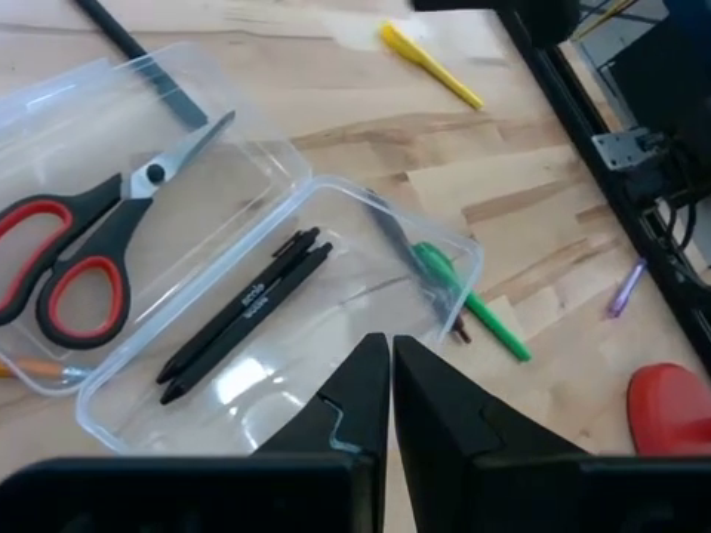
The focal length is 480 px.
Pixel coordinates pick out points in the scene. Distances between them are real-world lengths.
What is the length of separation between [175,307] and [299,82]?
22.7 centimetres

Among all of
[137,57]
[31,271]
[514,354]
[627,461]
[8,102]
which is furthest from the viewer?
[514,354]

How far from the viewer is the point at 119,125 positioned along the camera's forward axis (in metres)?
0.297

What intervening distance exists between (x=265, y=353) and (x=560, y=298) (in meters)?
0.321

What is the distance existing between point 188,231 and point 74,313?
8.1cm

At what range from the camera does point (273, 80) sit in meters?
0.385

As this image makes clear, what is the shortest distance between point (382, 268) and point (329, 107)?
149mm

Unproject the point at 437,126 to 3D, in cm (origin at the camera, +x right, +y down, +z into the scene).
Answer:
(8.2, -14.0, 48.4)

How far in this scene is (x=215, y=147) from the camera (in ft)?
1.080

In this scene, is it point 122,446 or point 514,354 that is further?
point 514,354

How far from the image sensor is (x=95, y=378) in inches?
9.19

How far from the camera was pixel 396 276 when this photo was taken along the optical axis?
371 millimetres

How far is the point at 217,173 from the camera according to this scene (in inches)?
12.63

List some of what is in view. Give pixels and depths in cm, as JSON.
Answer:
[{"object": "red-handled scissors", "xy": [61, 253], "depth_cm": 24.3}]

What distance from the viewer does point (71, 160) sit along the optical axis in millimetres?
272

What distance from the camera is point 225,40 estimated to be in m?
0.374

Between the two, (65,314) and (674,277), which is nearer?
(65,314)

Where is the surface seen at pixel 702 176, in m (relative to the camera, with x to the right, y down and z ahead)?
(0.402, -0.104, 0.559)
